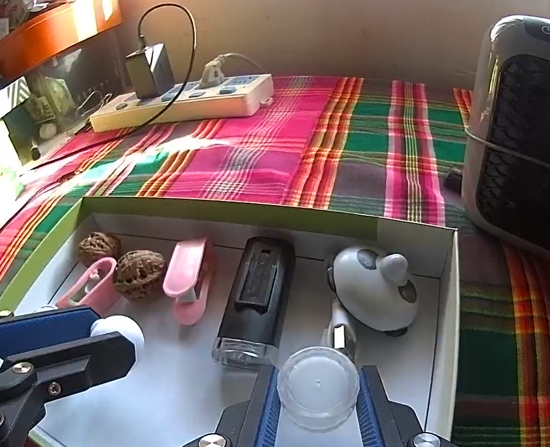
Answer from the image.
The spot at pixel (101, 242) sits 20.3 centimeters from the camera.
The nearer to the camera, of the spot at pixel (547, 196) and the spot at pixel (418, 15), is the spot at pixel (547, 196).
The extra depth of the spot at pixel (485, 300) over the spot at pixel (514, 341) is 2.1 centimeters.
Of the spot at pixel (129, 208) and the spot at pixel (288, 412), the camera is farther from the spot at pixel (129, 208).
